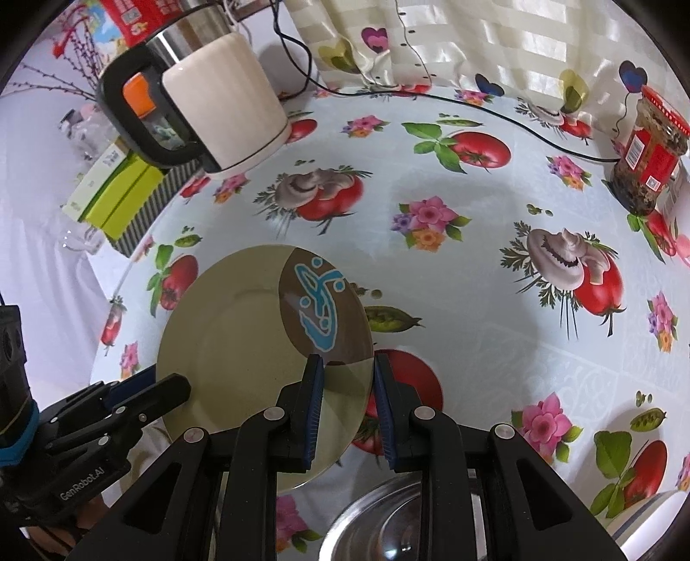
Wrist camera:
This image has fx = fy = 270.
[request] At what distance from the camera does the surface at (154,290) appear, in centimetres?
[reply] ~26.1cm
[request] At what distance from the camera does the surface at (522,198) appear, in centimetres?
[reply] ~18.0cm
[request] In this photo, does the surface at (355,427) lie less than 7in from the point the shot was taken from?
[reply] yes
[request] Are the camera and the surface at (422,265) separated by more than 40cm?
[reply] no
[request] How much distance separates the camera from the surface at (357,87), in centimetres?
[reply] ~32.7cm
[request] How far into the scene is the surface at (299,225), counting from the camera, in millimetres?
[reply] ~228mm
